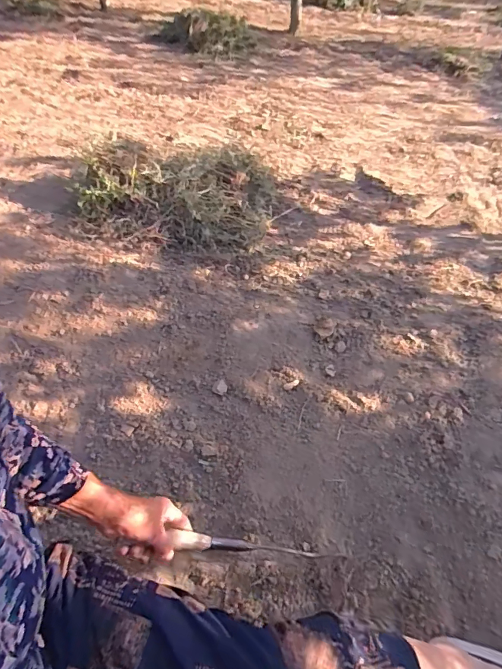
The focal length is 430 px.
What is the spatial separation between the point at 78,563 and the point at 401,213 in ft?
5.720

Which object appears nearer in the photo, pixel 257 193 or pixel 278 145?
pixel 257 193

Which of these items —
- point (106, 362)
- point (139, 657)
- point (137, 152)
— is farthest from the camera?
point (137, 152)

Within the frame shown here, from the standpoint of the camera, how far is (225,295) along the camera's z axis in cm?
127.2

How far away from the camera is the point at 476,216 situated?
1852mm

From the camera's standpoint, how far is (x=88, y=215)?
5.099 ft

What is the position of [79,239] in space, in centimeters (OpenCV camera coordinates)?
(-58.1, -32.1, 147.1)

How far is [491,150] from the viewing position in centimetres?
245.6

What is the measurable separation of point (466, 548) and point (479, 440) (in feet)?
0.802

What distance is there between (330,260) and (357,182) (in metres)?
0.767

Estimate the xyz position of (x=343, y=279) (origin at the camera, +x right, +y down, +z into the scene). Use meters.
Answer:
(0.301, -0.181, 1.416)

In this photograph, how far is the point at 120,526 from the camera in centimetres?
52.5

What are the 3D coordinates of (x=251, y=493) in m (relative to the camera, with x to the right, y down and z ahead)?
(0.002, 0.302, 0.821)

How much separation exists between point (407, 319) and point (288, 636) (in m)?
0.991

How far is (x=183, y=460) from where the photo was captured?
86.3 centimetres

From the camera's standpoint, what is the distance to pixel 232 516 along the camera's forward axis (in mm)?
791

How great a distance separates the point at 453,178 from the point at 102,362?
1.944 meters

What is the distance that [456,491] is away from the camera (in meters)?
0.848

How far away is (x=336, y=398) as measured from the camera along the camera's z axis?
3.318 ft

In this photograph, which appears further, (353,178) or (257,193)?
(353,178)

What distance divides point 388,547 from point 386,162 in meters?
2.036

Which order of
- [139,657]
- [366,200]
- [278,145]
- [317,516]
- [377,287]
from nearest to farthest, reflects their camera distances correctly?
1. [139,657]
2. [317,516]
3. [377,287]
4. [366,200]
5. [278,145]

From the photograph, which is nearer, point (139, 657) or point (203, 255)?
point (139, 657)
